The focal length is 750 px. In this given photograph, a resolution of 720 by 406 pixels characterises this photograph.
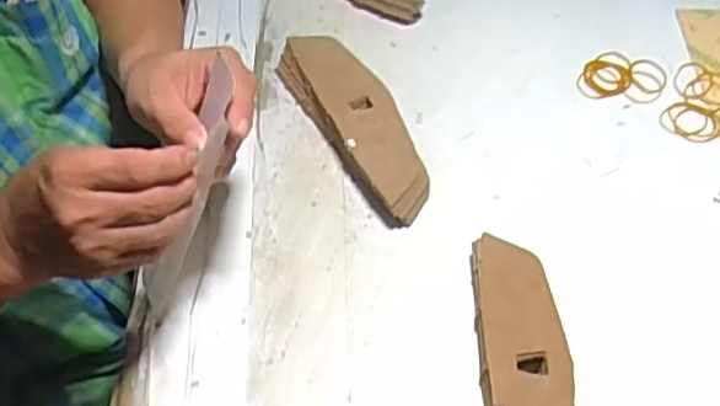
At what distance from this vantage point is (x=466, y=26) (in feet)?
2.58

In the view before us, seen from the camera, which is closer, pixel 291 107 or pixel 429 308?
pixel 429 308

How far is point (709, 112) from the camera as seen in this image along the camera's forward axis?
705 millimetres

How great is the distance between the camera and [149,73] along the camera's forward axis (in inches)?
20.17

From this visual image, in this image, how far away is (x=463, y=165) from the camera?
2.207ft

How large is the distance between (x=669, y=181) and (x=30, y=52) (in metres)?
0.55

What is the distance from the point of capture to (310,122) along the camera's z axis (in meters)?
0.70

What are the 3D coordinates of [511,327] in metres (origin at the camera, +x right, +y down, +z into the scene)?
(0.112, 0.092, 0.549)

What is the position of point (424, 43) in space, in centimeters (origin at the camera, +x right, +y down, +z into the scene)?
(6.6, -16.4, 76.9)

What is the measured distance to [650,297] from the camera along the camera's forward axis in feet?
2.02

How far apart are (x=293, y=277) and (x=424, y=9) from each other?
1.151ft

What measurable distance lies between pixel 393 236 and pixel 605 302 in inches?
7.13

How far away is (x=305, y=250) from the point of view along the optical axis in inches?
24.41

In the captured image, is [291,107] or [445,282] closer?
[445,282]

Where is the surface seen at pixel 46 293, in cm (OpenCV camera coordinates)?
(-27.1, 7.8, 64.4)

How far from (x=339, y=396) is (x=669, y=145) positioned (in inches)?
15.12

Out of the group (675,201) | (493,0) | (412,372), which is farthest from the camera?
(493,0)

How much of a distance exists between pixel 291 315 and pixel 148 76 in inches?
8.29

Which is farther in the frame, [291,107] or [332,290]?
[291,107]

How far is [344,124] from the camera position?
650mm

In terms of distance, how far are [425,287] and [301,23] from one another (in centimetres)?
33.1

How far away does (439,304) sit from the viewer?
0.60 m

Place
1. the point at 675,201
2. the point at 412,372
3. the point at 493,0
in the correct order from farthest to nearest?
the point at 493,0, the point at 675,201, the point at 412,372
